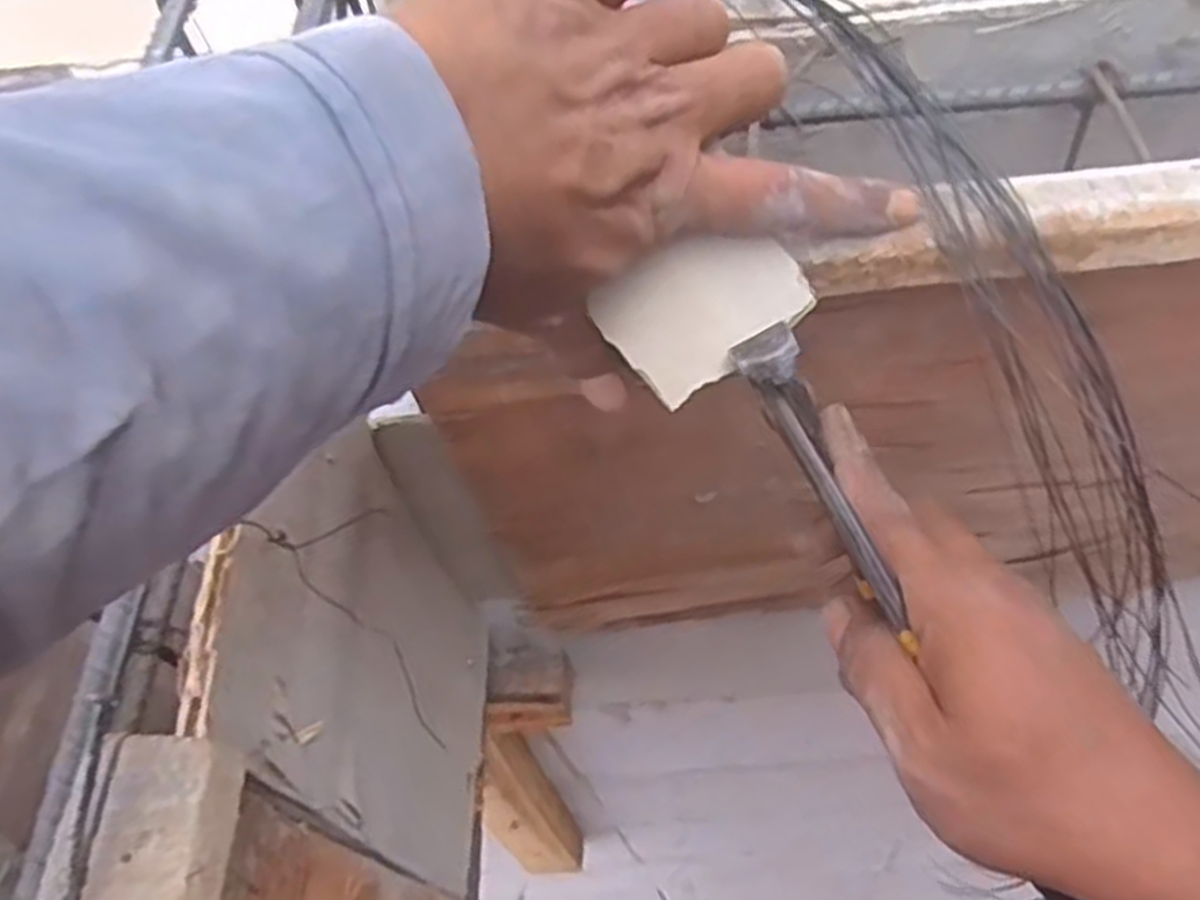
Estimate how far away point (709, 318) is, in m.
0.306
